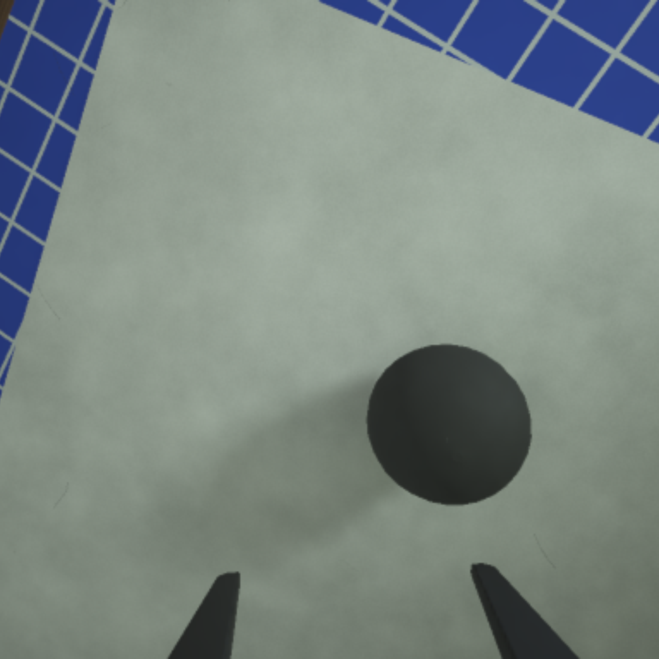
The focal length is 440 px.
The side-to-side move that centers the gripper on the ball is 3.2 centimeters right.
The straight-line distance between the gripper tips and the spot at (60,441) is 18.3 centimeters.
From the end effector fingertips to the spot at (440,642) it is 14.7 centimeters.
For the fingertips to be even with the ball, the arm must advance 3.8 centimeters.
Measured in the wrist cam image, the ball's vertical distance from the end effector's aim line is 1.5 centimeters up.
